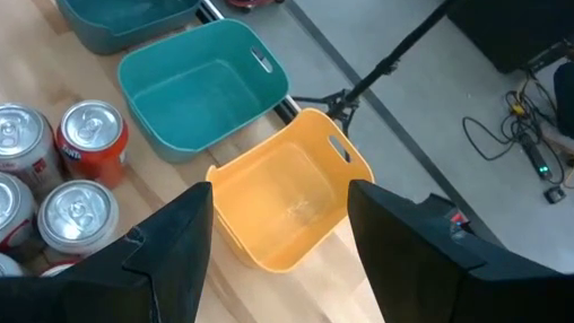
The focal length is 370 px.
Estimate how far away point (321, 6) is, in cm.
204.5
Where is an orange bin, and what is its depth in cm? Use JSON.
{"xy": [290, 191], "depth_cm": 52.0}
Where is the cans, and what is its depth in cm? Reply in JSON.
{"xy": [43, 181], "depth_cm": 35.8}
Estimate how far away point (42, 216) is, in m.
0.305
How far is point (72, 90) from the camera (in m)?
0.484
